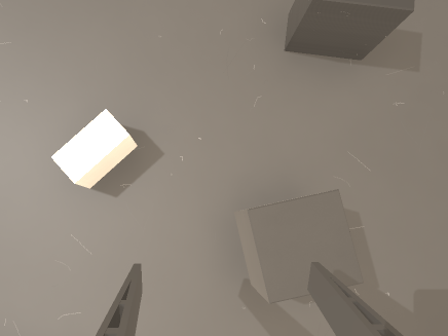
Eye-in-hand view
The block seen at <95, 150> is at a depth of 0.212 meters.
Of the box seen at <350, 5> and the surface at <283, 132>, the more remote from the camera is the surface at <283, 132>.
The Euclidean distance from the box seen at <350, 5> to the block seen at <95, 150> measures 0.195 meters.
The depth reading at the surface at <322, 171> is 0.264 meters.
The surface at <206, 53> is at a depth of 0.270 meters.
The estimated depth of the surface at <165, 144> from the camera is 0.253 meters.
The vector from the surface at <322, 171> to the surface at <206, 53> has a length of 0.137 meters.
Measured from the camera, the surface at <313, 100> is 0.273 meters away.
